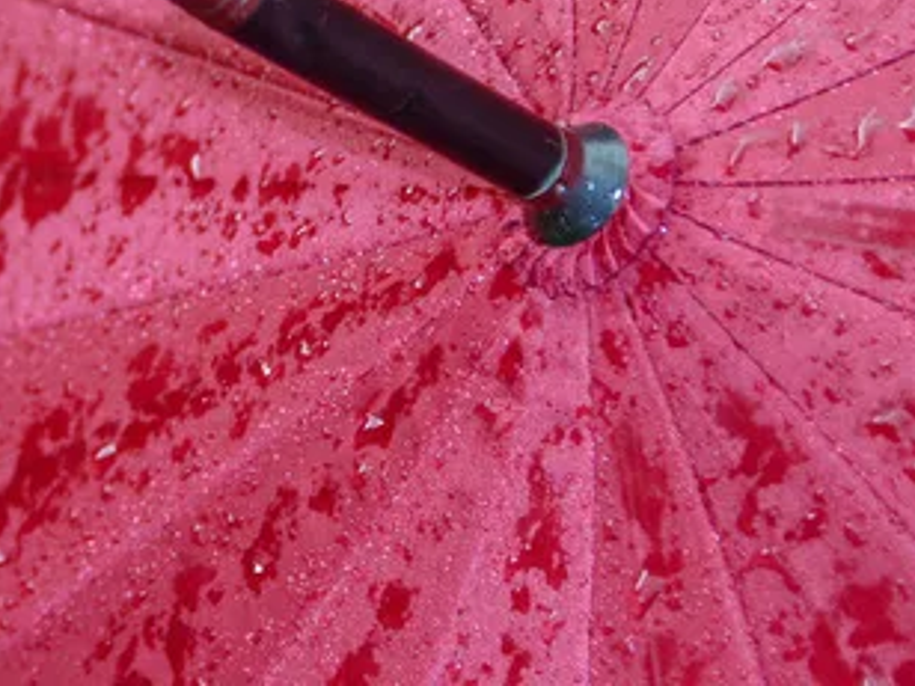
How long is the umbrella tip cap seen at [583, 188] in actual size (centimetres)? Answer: 2.9
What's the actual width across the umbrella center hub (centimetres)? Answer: 4.3
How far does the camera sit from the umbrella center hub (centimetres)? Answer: 71.2
